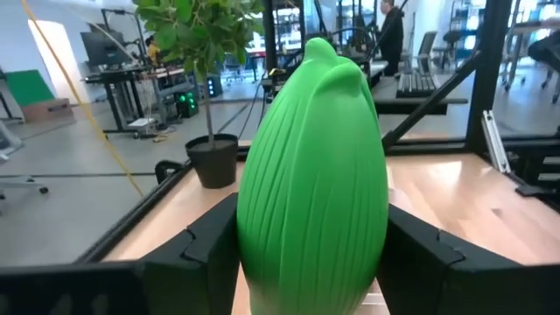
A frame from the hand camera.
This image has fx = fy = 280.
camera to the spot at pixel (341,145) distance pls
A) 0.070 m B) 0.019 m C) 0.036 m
A)
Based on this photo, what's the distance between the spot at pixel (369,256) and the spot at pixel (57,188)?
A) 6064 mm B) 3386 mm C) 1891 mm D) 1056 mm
B)
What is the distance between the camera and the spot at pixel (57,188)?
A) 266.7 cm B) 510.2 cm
A)
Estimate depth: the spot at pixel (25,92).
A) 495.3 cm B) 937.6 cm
A)
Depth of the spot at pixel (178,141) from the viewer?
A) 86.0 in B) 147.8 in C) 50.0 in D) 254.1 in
B)
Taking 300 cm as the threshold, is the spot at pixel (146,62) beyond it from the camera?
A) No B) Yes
B)
